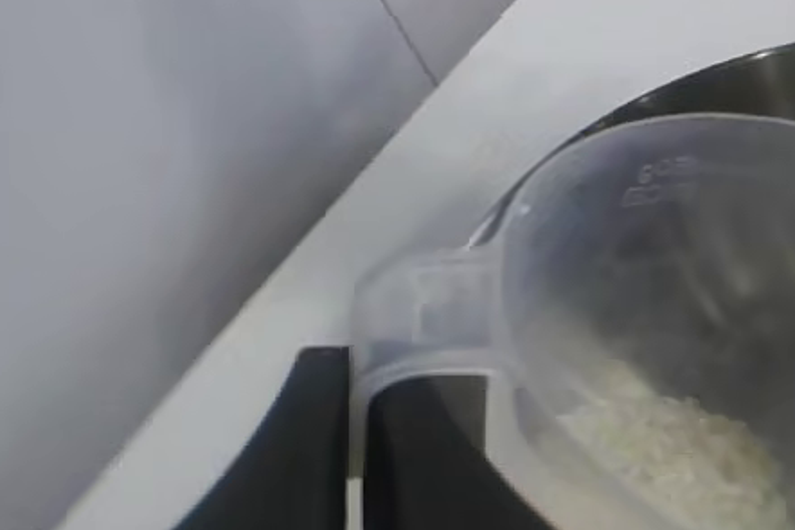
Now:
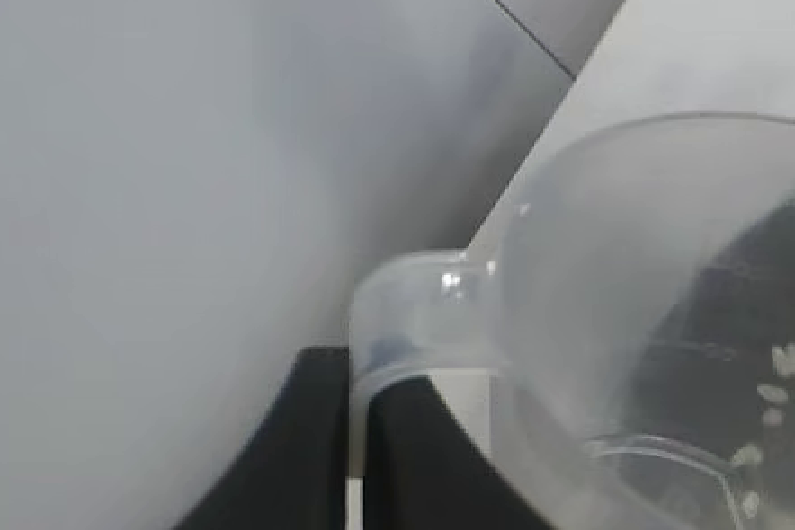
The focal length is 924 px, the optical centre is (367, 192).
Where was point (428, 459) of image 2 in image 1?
on the gripper
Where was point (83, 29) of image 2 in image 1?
out of view
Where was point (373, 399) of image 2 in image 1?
on the gripper
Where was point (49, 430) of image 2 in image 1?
out of view
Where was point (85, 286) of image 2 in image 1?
out of view
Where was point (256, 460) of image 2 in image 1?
on the gripper
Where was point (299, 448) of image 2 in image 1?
on the gripper
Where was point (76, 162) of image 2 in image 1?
out of view
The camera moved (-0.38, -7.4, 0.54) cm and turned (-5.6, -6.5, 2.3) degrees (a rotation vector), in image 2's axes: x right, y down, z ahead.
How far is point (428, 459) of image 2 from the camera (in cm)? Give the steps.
Match in image 1: it moves with the camera, so can't triangulate
Estimated depth ≈ 8.9 cm
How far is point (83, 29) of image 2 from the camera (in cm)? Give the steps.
Match in image 1: out of view, so can't triangulate
Estimated depth ≈ 42.2 cm
